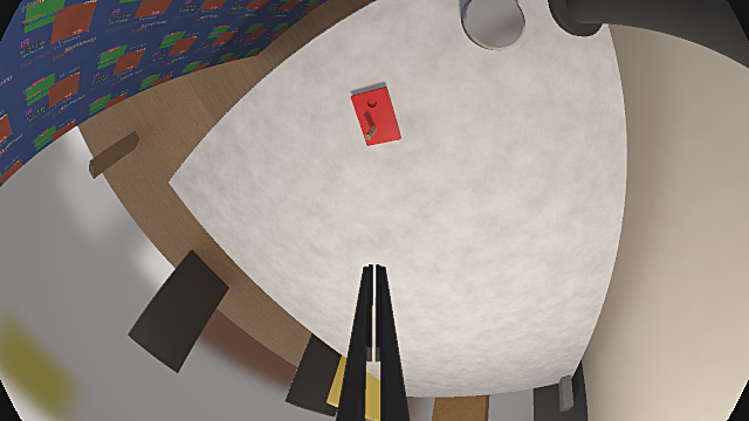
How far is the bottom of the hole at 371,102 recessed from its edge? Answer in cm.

~0.7 centimetres

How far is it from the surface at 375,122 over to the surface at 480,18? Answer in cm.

~22.2 centimetres

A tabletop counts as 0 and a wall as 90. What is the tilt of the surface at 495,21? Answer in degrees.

~0 degrees

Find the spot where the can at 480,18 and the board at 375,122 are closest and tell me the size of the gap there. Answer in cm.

~14.3 centimetres

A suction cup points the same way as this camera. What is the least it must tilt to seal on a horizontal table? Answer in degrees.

~40 degrees

